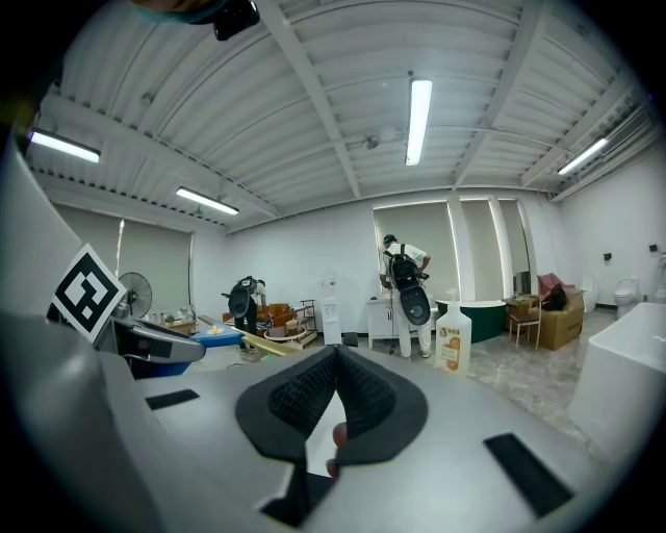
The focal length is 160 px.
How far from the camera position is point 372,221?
3.182 m

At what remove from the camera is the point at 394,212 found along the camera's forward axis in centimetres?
312.9

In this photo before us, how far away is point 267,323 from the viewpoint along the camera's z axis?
9.670ft

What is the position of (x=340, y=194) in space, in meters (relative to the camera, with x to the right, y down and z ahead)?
(0.057, -1.610, 3.141)

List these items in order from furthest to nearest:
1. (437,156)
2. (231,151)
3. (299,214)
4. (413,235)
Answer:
(299,214) → (413,235) → (437,156) → (231,151)

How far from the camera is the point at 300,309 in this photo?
2.942 meters

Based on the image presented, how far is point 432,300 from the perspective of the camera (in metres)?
2.835

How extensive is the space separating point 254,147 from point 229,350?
3365 mm

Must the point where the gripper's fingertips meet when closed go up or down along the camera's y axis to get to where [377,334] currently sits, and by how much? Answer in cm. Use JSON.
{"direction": "down", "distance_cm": 102.4}

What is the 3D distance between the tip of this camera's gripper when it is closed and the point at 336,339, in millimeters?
2918

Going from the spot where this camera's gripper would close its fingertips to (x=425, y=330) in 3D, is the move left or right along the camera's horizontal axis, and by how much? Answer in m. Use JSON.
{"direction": "right", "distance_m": 1.199}

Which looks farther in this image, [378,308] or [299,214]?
[299,214]

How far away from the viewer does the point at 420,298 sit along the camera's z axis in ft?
5.875

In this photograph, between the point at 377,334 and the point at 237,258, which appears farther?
the point at 237,258

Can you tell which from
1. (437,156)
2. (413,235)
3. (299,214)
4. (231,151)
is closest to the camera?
(231,151)

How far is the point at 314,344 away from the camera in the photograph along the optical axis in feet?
9.269

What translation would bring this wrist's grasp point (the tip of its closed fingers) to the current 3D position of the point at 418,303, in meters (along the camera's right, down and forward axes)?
(0.994, 0.351, 1.687)

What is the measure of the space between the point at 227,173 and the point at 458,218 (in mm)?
4378

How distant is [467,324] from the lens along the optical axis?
1.253 feet

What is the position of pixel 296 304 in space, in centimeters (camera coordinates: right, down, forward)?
(-96.0, 77.9, 350.2)

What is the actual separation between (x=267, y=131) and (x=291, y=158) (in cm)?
54.5

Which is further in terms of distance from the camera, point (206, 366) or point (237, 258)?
point (237, 258)

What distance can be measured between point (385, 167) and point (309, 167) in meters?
1.283

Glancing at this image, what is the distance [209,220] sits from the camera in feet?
11.536

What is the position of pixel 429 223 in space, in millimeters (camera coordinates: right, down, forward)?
(1888, -979, 2945)

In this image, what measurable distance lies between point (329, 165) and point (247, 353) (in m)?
3.461

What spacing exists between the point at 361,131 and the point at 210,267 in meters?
4.618
